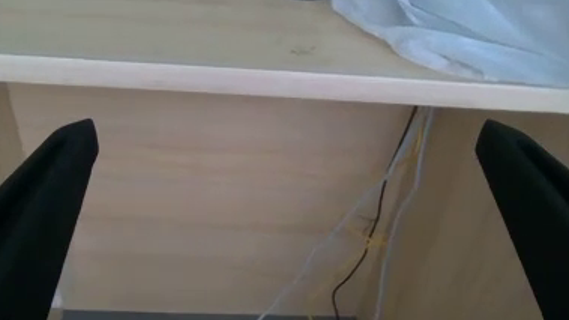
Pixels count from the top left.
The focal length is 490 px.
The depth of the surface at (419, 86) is 31.3cm.
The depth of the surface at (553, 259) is 10.2cm.
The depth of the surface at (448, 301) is 74.8cm.
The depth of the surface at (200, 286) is 105.2cm.
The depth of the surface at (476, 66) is 30.9cm.
